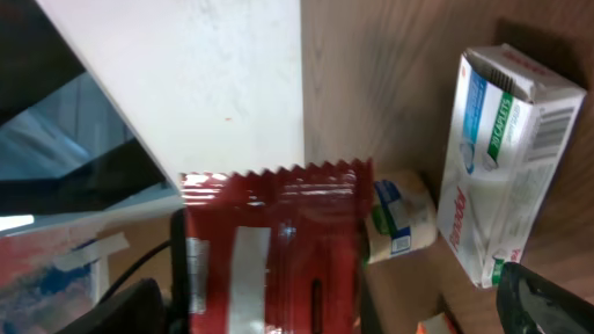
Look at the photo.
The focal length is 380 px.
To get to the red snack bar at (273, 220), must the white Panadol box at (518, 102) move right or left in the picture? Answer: left
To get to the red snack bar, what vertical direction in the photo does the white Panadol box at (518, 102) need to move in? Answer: down
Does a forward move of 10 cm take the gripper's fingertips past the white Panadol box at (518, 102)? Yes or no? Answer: Yes
